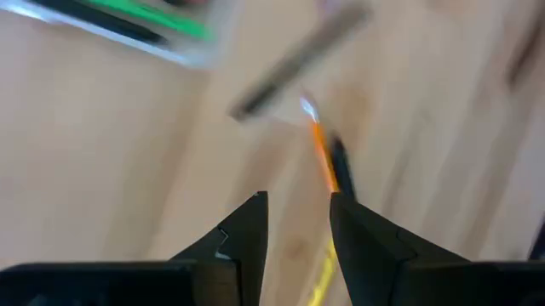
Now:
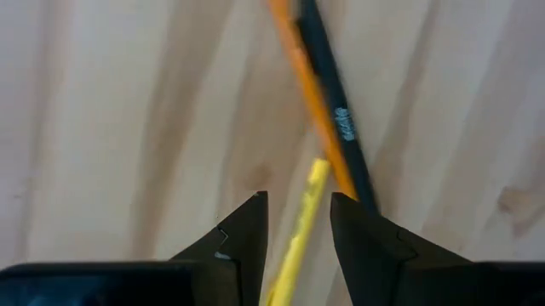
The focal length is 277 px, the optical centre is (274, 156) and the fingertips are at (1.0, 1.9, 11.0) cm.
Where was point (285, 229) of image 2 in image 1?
[310, 283]
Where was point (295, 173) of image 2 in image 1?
[320, 244]
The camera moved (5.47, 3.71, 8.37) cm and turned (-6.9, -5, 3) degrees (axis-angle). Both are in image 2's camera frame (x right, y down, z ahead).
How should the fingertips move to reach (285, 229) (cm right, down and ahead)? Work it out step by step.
In image 1: (310, 283)
Lens distortion: small
Corrected for the turn = (310, 283) rotated by (6.9, 5, -3) degrees = (338, 244)
Parallax in x = 338 - 285 = 53 px
Pixels from centre = 338 - 274 = 64 px
Depth = (focal length * move right - pixels from centre * move ahead) / parallax = (277 * 5.47 - 64 * 8.37) / 53 = (1515.19 - 535.68) / 53 = 979.51 / 53 = 18.5 cm
Right of the camera = (x - centre x) * depth / focal length = (285 - 274) * 18.5 / 277 = 0.7 cm
Down from the camera = (y - centre y) * depth / focal length = (229 - 156) * 18.5 / 277 = 4.9 cm
From the fingertips = (right, down, depth) - fingertips = (0.7, 4.9, 18.5) - (1.0, 1.9, 11.0) = (-0.3, 3.0, 7.5) cm
If I closed now, would that point be between the fingertips? no
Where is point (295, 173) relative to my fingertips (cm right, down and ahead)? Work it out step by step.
In image 1: (320, 244)
Lens distortion: small
Corrected for the turn = (320, 244) rotated by (6.9, 5, -3) degrees = (347, 207)
Parallax in x = 347 - 295 = 52 px
Pixels from centre = 347 - 274 = 73 px
Depth = (focal length * move right - pixels from centre * move ahead) / parallax = (277 * 5.47 - 73 * 8.37) / 52 = (1515.19 - 611.01) / 52 = 904.18 / 52 = 17.4 cm
Right of the camera = (x - centre x) * depth / focal length = (295 - 274) * 17.4 / 277 = 1.3 cm
Down from the camera = (y - centre y) * depth / focal length = (173 - 156) * 17.4 / 277 = 1.1 cm
From the fingertips = (right, down, depth) - fingertips = (1.3, 1.1, 17.4) - (1.0, 1.9, 11.0) = (0.3, -0.8, 6.4) cm
If I closed now, would that point be between the fingertips? no
